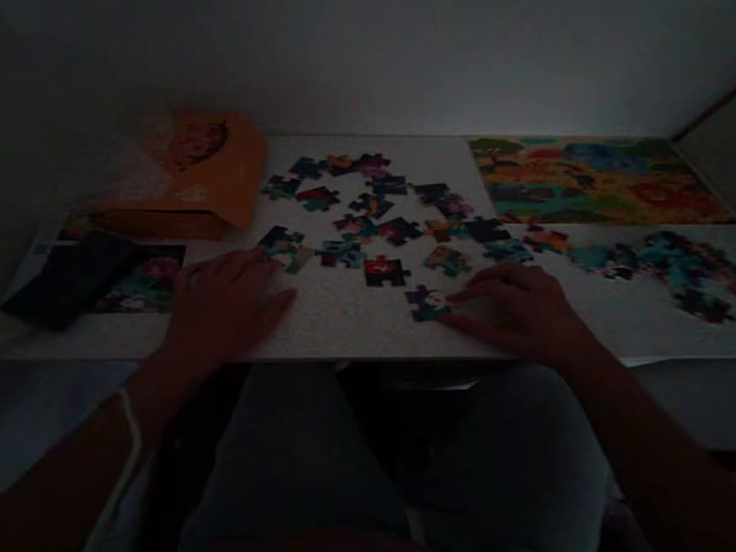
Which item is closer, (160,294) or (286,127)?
(160,294)

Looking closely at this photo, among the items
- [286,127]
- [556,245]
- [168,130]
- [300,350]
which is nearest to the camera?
[300,350]

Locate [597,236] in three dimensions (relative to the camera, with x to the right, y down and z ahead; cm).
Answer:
(27.6, -6.4, 52.1)

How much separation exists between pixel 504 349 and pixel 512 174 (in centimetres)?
33.9

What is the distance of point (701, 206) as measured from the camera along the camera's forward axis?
1.899 feet

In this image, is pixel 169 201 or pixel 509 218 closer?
pixel 169 201

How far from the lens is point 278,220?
46.6 cm

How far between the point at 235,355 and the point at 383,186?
1.136ft

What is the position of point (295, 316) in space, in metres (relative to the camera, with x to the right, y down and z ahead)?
(-0.077, 0.056, 0.389)

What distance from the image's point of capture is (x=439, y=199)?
52.3 centimetres

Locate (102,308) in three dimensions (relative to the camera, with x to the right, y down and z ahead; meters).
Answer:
(-0.278, 0.045, 0.361)

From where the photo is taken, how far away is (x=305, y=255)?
43.8 centimetres

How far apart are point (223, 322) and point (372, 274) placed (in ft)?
0.589

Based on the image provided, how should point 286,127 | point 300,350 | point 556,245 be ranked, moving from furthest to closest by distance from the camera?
1. point 286,127
2. point 556,245
3. point 300,350

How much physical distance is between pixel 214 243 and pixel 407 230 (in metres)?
0.236

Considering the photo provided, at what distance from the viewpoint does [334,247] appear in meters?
0.451

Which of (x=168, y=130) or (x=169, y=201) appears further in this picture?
(x=168, y=130)

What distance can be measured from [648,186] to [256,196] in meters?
0.532

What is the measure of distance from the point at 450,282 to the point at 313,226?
183mm

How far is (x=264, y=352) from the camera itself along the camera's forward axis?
0.353 meters

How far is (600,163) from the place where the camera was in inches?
24.10

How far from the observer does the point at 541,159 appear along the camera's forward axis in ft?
1.972

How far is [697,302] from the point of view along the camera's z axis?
48.0cm
